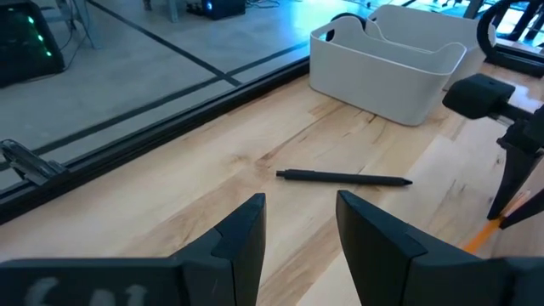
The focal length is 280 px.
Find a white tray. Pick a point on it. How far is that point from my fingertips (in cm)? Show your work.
Where the fingertips would meet: pixel (300, 203), depth ≈ 11.0 cm
White tray: pixel (382, 76), depth ≈ 34.9 cm
Ahead = object depth − fingertip depth = 34.9 − 11.0 = 23.9 cm
Right of the fingertips ≈ 12.8 cm
Down from the fingertips ≈ -12.0 cm
Total distance = √(ahead² + right² + down²) = √(23.9² + 12.8² + (-12.0)²) = 29.6 cm
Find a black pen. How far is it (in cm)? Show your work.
Pixel: (293, 174)
Edge pixels: (276, 173), (411, 182)
Span in the image = √((411 − 276)² + (182 − 173)²) = 135 px
True span ≈ 14.3 cm
Distance from the camera = focal length × true span / span in the image = 280 × 14.3 / 135 = 29.7 cm
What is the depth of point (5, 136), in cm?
153.2
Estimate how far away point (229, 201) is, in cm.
26.7
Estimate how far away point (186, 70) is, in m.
2.166
